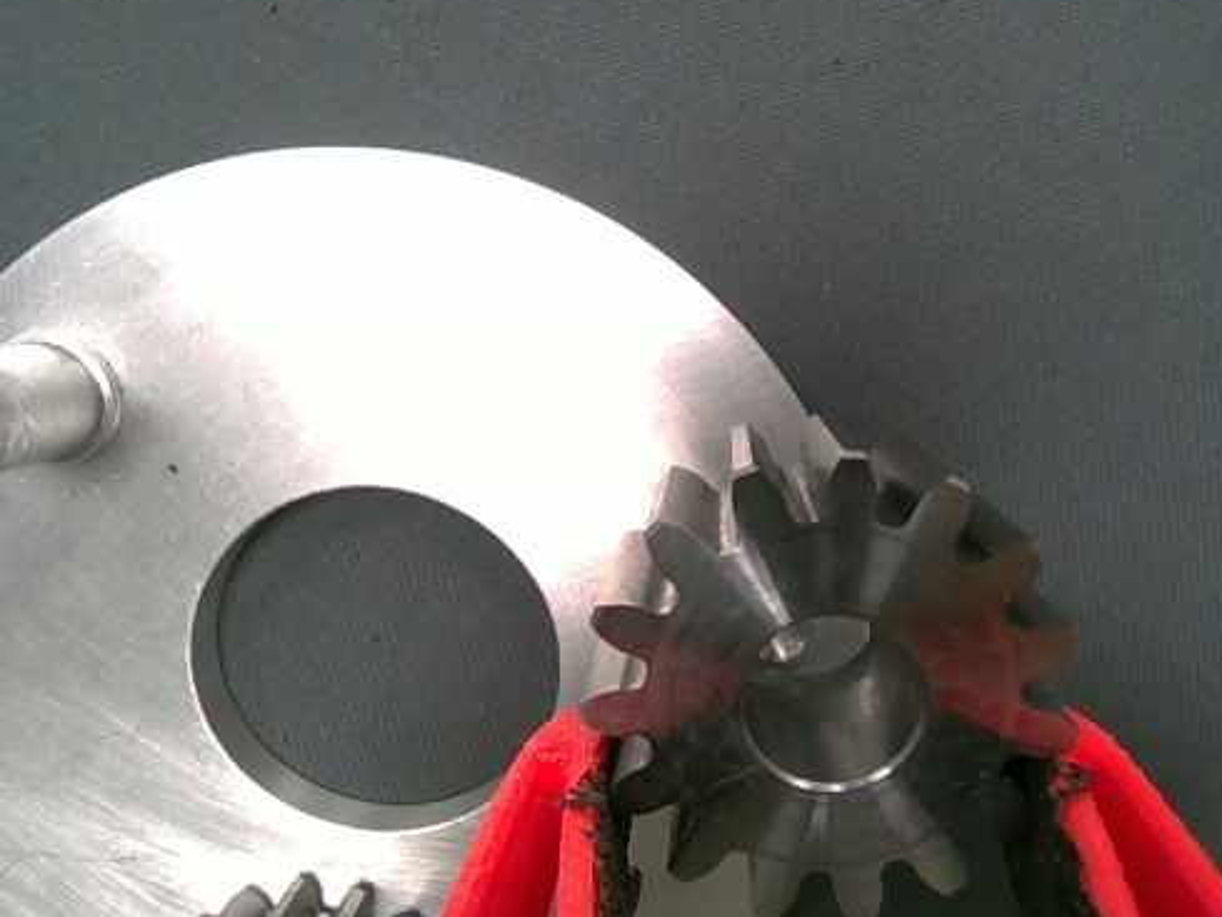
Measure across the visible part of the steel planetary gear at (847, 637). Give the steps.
True span ≈ 4.3 cm
Edges: (671, 863), (966, 485)
Span in pixels = √((966 − 671)² + (863 − 485)²) = 479 px
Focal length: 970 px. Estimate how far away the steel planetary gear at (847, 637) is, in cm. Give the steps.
Depth = focal length × true span ÷ span in pixels = 970 × 4.3 ÷ 479 = 8.7 cm
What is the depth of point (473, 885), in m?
0.073
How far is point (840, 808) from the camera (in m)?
0.082
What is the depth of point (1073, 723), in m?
0.083
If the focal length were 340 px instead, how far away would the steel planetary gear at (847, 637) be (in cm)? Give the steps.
Depth = focal length × true span ÷ span in pixels = 340 × 4.3 ÷ 479 = 3.1 cm
